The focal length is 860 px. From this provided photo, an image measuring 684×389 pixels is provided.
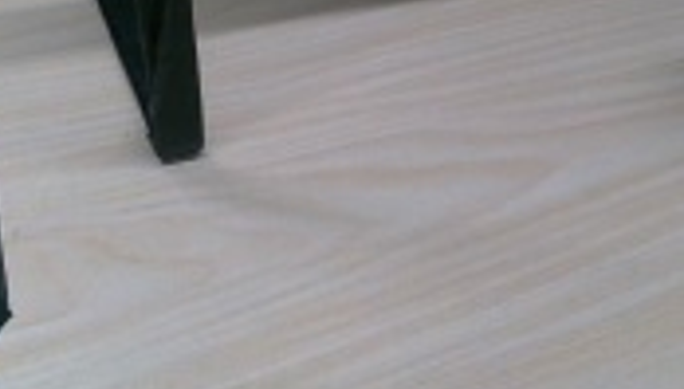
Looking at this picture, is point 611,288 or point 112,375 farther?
point 611,288

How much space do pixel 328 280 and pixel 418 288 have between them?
0.020 m

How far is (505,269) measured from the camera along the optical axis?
0.197m

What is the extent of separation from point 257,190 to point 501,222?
6.1 centimetres

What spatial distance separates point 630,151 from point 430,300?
8.5 cm

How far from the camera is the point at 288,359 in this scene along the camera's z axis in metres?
0.175

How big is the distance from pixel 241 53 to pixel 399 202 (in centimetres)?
9.0

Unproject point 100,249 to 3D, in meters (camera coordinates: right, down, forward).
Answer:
(-0.056, 0.012, 0.200)

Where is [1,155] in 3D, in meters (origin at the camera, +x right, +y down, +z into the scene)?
(-0.092, -0.011, 0.229)

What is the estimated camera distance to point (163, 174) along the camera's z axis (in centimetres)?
22.3

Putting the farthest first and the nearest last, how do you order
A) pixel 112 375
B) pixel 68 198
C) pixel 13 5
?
pixel 13 5
pixel 68 198
pixel 112 375

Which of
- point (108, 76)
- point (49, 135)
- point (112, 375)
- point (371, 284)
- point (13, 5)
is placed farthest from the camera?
point (13, 5)

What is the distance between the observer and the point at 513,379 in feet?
0.564

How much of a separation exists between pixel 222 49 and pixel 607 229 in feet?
0.452

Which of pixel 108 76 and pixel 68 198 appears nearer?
pixel 68 198

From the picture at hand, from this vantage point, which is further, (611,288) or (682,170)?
(682,170)

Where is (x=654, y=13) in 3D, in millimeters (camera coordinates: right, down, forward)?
(115, -67, 309)

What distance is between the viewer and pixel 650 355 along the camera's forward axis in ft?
0.583

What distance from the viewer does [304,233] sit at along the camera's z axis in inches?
8.09

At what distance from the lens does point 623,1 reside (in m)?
0.317

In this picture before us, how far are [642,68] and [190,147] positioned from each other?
148 mm

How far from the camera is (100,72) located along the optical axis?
0.265 meters

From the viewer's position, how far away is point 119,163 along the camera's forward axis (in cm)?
22.7
